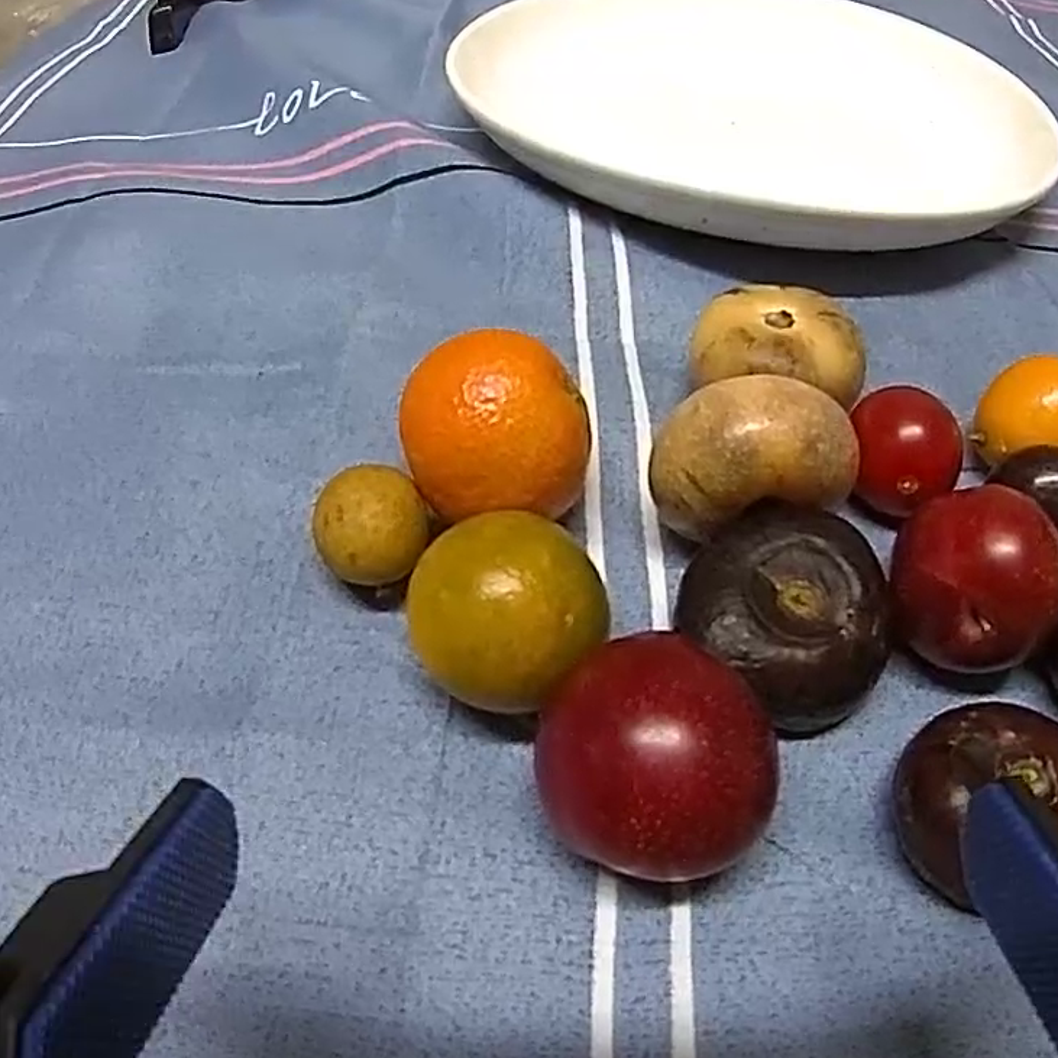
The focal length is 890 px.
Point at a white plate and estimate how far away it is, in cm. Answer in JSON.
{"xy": [705, 103], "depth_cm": 35.3}
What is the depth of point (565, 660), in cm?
15.2
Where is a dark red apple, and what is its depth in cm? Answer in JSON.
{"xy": [656, 763], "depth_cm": 13.0}
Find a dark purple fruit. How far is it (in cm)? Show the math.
Location: (785, 594)
Edges: (719, 533), (873, 683)
Span in pixels = √((873 - 719)² + (683 - 533)²) = 215 px
Actual span ≈ 4.3 cm
Depth = focal length · actual span / span in pixels = 890 · 4.3 / 215 = 17.8 cm
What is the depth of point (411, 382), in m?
0.18
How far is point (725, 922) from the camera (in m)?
0.15
